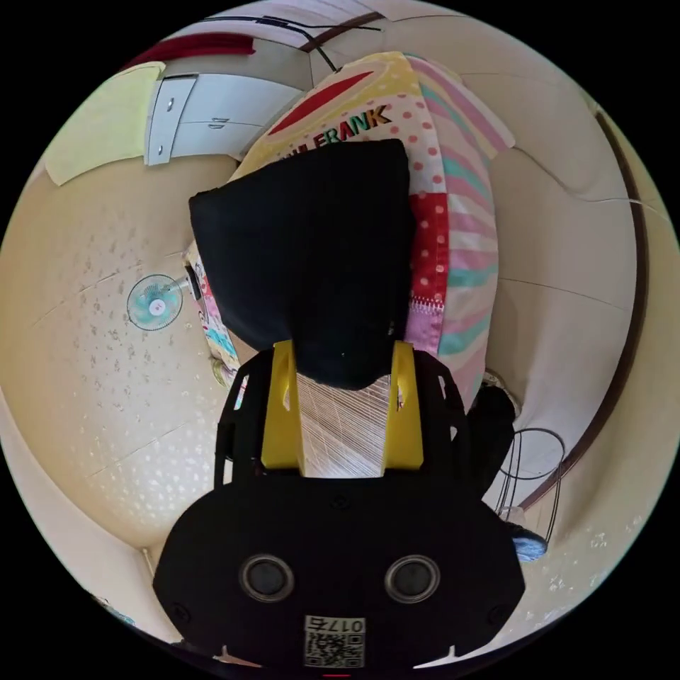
viewer distance to the spot at (166, 406): 1.3 meters.
camera-to-spot at (195, 263) distance: 0.9 meters.
greater camera distance (the spot at (176, 459), the spot at (210, 474)): The spot at (210, 474).
the spot at (198, 361) range from camera: 1.4 meters.
depth of the spot at (209, 413): 1.6 meters.
estimated 3D distance, the spot at (198, 361) to the spot at (166, 406): 0.5 meters.
